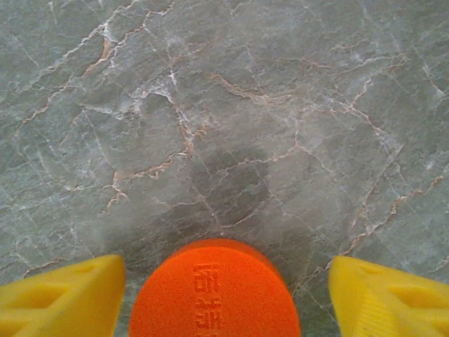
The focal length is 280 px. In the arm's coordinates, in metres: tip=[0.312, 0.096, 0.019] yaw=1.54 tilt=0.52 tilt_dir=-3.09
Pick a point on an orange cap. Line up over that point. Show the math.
Orange cap: at (217, 288)
Spot straight below the gripper: (228, 269)
Offset right in the picture ≈ -0.003 m
Offset up in the picture ≈ -0.001 m
Picture right, in the arm's axes = (cos(yaw), sin(yaw)) = (cos(1.54), sin(1.54)) = (0.031, 1.000)
Picture up, in the arm's axes = (-sin(yaw), cos(yaw)) = (-1.000, 0.031)
Move = offset right × picture right + offset up × picture up = -0.003 × (0.031, 1.000) + (-0.001) × (-1.000, 0.031) = (0.001, -0.003) m
Target = tip + move = (0.312, 0.096) + (0.001, -0.003) = (0.313, 0.093) m
Distance to move = √(0.001² + (-0.003)²) = 0.003 m
Already lined up (within 0.02 m)? 0.003 < 0.02, so yes
